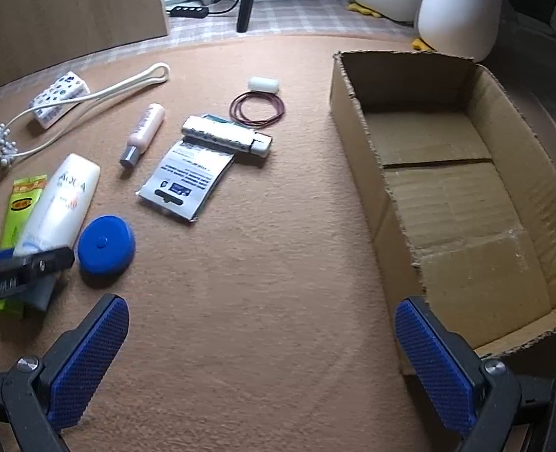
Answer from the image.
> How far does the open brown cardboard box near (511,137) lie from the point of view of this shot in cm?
Approx. 23.5 cm.
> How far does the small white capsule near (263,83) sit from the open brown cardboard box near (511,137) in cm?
Approx. 25.9 cm.
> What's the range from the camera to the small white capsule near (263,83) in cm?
Approx. 30.3 cm.
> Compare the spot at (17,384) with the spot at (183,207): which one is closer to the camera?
The spot at (17,384).
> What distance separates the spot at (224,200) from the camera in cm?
Approx. 25.2 cm.
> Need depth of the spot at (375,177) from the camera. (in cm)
Approx. 19.9 cm.
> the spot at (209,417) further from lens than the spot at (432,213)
No.
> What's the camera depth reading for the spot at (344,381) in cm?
Approx. 18.8 cm.
